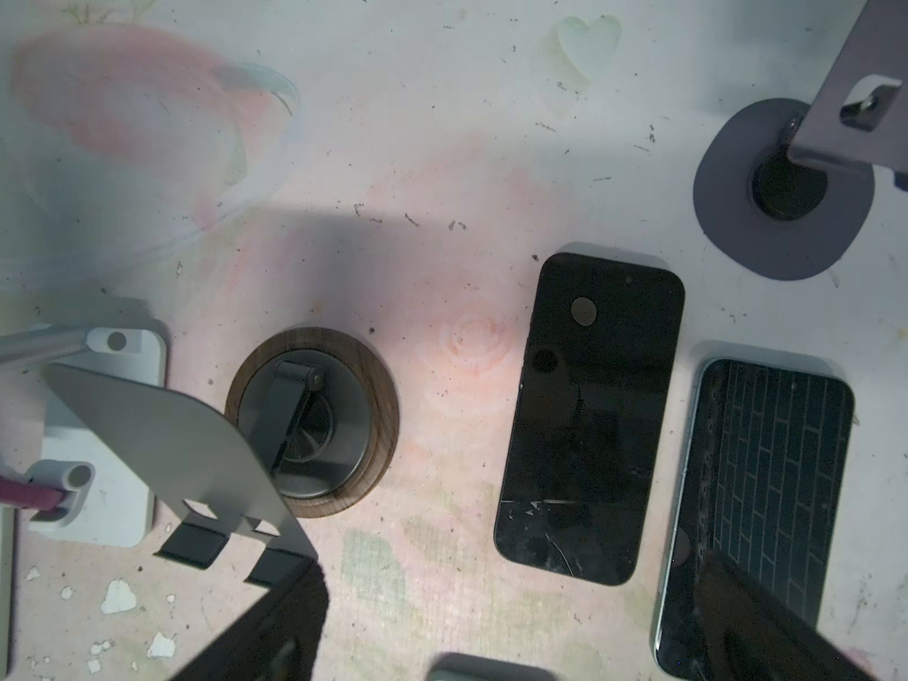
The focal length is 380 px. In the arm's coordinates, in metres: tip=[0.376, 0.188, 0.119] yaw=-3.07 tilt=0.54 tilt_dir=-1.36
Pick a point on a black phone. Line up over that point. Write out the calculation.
Black phone: pixel (608, 308)
Where the gripper would land: (519, 476)
Error right in the image: about 0.044 m
Error up in the image: about 0.079 m
Image right, in the arm's axes = (cos(yaw), sin(yaw)) = (cos(-3.07), sin(-3.07)) = (-0.997, -0.072)
Image up, in the arm's axes = (-sin(yaw), cos(yaw)) = (0.072, -0.997)
Move = error right * image right + error up * image up = 0.044 * (-0.997, -0.072) + 0.079 * (0.072, -0.997) = (-0.038, -0.082) m
Goal = tip + move = (0.376, 0.188) + (-0.038, -0.082) = (0.338, 0.106) m
Length of the move = sqrt((-0.038)^2 + (-0.082)^2) = 0.090 m
Already lined up (within 0.02 m)? 0.090 >= 0.02, so no
